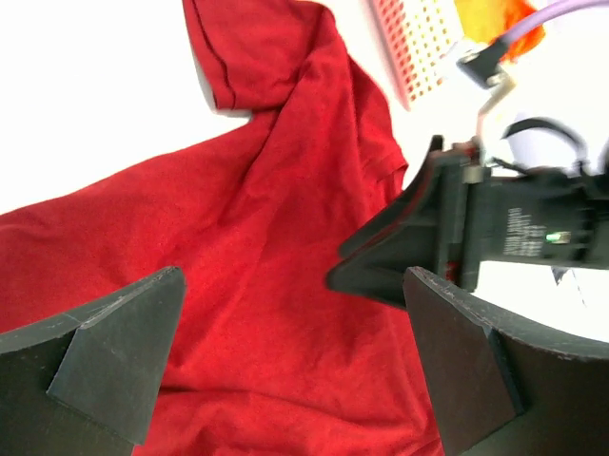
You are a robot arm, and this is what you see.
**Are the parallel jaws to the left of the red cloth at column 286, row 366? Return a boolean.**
False

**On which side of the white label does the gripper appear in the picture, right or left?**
Left

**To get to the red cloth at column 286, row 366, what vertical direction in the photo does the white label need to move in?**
Down

